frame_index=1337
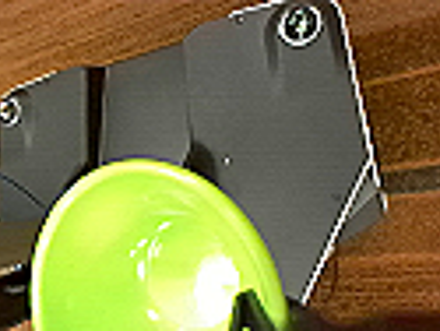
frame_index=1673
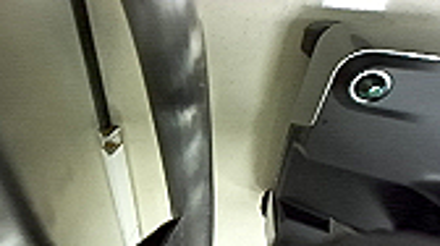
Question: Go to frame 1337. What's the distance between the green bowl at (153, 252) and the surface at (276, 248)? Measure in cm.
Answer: 26.2 cm

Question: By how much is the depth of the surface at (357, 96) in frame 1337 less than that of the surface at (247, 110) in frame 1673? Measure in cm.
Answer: 34.7 cm

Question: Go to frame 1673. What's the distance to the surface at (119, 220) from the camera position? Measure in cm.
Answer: 93.8 cm

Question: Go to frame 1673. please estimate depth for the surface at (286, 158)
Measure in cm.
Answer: 56.2 cm

